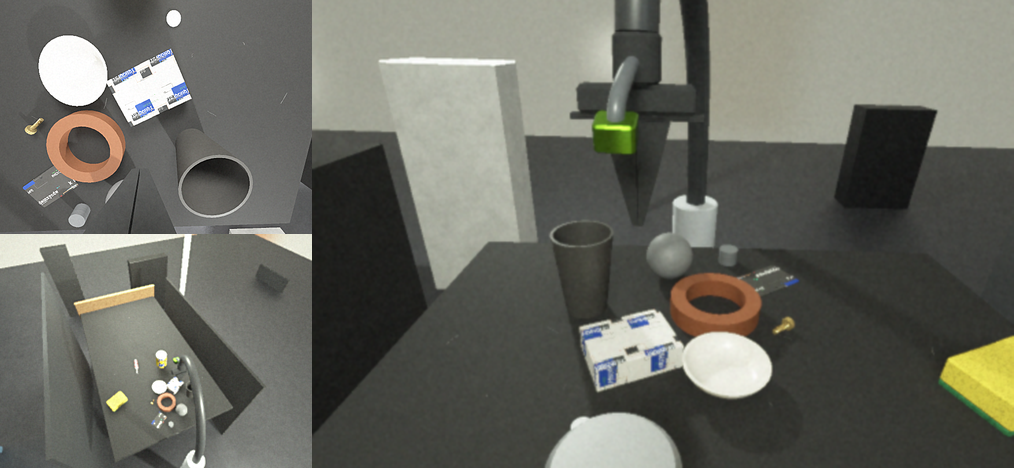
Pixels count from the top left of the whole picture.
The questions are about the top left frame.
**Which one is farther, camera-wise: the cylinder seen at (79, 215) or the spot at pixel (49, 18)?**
The cylinder seen at (79, 215).

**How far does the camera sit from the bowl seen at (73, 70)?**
219 millimetres.

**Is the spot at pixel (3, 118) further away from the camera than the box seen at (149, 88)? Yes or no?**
Yes.

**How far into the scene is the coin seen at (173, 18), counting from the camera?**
206 millimetres.

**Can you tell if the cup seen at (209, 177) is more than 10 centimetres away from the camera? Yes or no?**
Yes.

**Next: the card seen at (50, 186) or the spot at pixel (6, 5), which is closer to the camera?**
The spot at pixel (6, 5).

